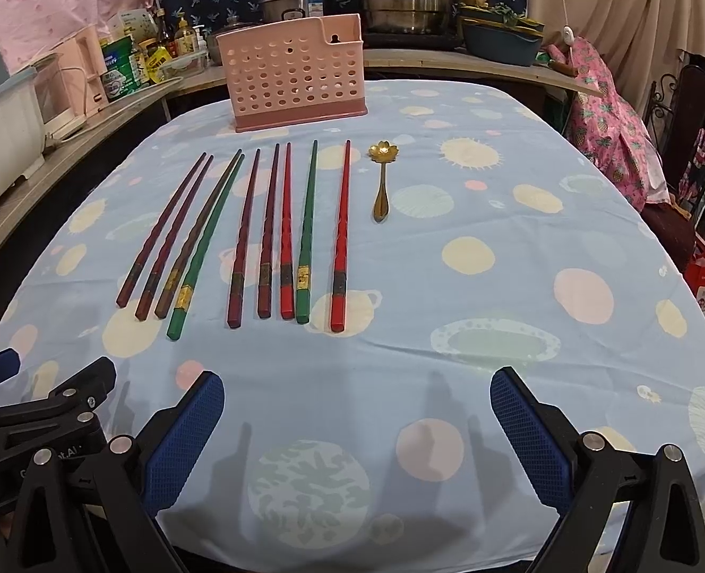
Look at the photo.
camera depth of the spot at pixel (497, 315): 0.17 m
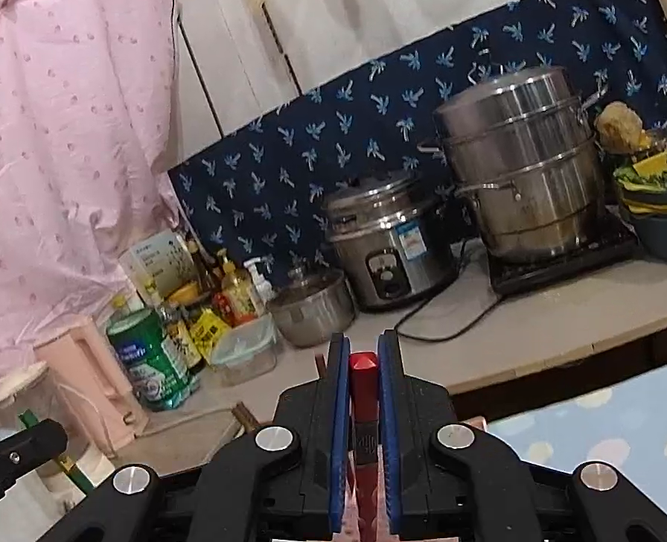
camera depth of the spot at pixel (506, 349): 0.64 m
